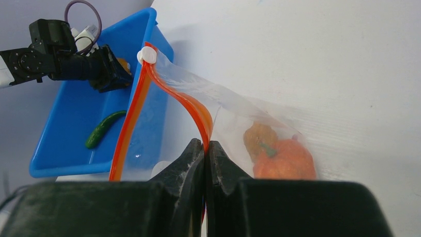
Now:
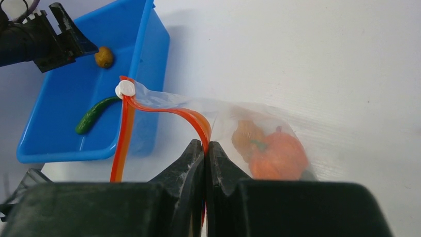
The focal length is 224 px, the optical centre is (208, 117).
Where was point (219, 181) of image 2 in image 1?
on the gripper
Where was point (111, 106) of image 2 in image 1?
[118, 121]
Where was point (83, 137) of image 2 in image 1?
[92, 152]
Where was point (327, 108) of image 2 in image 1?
[329, 115]
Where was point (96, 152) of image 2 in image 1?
[102, 165]
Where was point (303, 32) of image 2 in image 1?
[302, 40]
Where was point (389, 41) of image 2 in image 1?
[389, 45]
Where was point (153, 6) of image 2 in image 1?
[156, 23]
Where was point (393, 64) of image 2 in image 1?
[395, 68]
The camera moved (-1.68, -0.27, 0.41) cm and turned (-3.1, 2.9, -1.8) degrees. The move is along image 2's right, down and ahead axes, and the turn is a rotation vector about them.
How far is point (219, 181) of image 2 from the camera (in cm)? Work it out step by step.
In image 1: it moves with the camera, so can't triangulate
Depth ~ 7.9 cm
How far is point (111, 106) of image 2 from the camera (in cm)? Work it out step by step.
In image 1: (118, 121)
Lens distortion: small
Without the rotation = (118, 121) rotated by (3.1, -2.9, 1.8) degrees = (105, 106)
Disparity in x = 105 - 111 = -6 px, too small to triangulate
Depth ~ 58.7 cm
